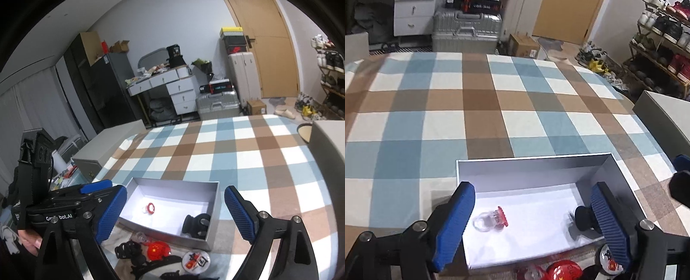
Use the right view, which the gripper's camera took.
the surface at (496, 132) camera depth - 12.0 inches
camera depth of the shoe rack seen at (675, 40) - 38.6 inches
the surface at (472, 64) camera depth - 17.1 inches
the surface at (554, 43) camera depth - 80.9 inches
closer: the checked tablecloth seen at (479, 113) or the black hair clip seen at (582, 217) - the black hair clip
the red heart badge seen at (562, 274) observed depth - 6.8 inches
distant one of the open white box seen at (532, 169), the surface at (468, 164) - the open white box seen at (532, 169)
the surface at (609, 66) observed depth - 70.8 inches
